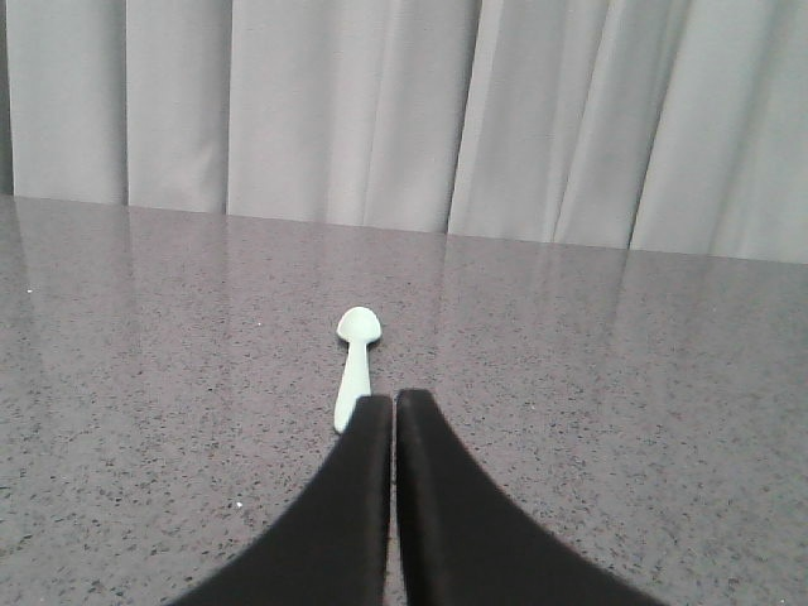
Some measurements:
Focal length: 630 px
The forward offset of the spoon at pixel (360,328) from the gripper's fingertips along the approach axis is 310 millimeters.
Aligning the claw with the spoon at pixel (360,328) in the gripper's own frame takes 16 millimeters to the left and 132 millimeters down.
